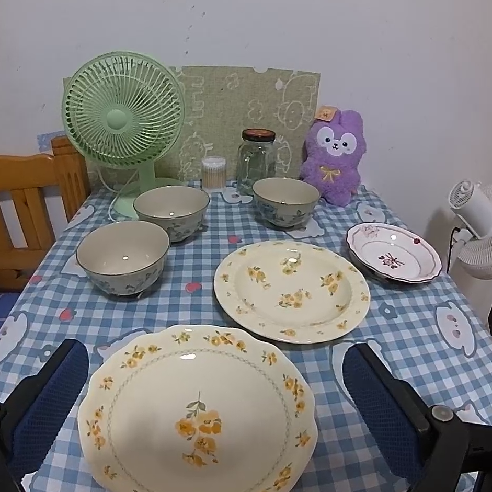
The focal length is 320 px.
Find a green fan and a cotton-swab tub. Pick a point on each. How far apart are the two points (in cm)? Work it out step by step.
Green fan: pixel (124, 122), depth ≈ 47.3 cm
Cotton-swab tub: pixel (214, 172), depth ≈ 68.7 cm
Offset in the image plane ≈ 15.0 cm
Depth offset = 68.7 − 47.3 = 21.4 cm
Distance = √(offset in the image plane² + depth offset²) = √(15.0² + 21.4²) = 26.1 cm
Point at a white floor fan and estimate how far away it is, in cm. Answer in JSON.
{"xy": [489, 226], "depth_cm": 61.9}
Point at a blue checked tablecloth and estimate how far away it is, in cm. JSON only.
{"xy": [191, 273], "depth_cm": 47.7}
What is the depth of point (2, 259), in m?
0.854
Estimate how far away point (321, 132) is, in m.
0.650
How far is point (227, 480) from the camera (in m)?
0.221
